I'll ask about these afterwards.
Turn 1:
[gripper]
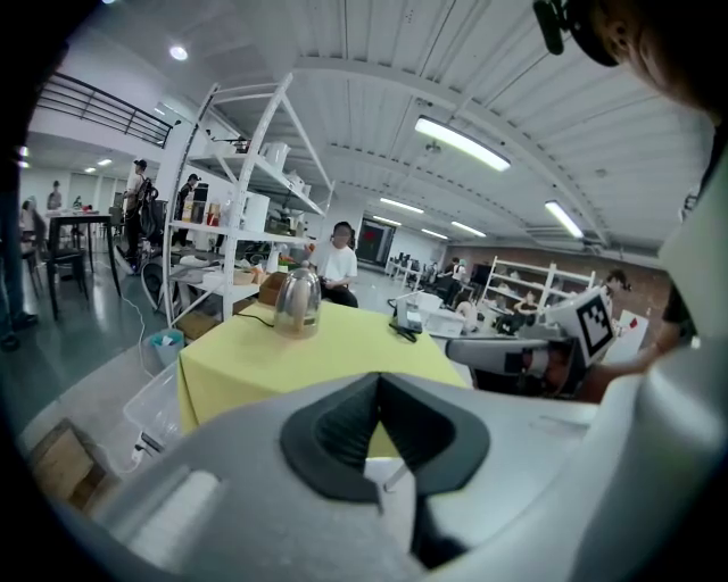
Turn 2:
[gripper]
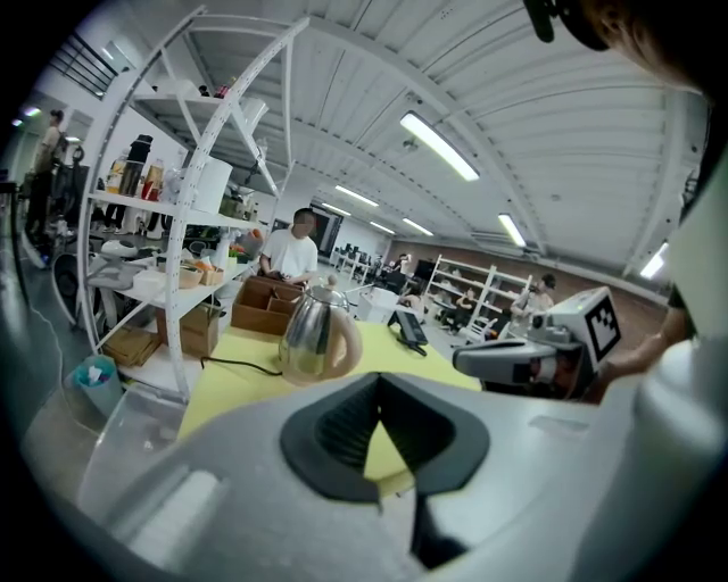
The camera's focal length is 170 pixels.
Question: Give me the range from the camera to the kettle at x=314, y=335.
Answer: The distance between the lens and the kettle at x=314, y=335 is 0.31 metres.

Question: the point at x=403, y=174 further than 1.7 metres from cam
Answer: Yes.

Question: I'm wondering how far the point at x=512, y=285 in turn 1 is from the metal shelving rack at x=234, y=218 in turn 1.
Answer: The point at x=512, y=285 in turn 1 lies at a distance from the metal shelving rack at x=234, y=218 in turn 1 of about 5.70 metres.

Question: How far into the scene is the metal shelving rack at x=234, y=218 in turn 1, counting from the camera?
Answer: The camera depth at the metal shelving rack at x=234, y=218 in turn 1 is 0.70 metres.

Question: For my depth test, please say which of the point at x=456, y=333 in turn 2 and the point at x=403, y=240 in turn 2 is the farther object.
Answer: Checking the point at x=456, y=333 in turn 2 against the point at x=403, y=240 in turn 2, the farther from the camera turns out to be the point at x=403, y=240 in turn 2.

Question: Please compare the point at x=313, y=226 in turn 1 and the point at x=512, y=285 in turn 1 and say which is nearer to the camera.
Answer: Of the point at x=313, y=226 in turn 1 and the point at x=512, y=285 in turn 1, the shallower in depth is the point at x=512, y=285 in turn 1.

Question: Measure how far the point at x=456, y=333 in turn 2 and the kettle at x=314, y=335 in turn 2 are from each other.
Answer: As the crow flies, the point at x=456, y=333 in turn 2 to the kettle at x=314, y=335 in turn 2 is 4.25 metres.

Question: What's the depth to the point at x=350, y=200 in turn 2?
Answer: Measured from the camera, the point at x=350, y=200 in turn 2 is 4.80 metres away.

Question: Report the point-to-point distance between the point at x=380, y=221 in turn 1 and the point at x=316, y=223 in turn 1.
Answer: A string stretched from the point at x=380, y=221 in turn 1 to the point at x=316, y=223 in turn 1 would measure 2.12 metres.

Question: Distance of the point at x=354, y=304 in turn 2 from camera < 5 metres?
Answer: Yes.

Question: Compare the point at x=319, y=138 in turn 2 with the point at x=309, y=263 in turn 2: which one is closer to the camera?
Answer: When the point at x=319, y=138 in turn 2 and the point at x=309, y=263 in turn 2 are compared by distance to the camera, the closer is the point at x=309, y=263 in turn 2.

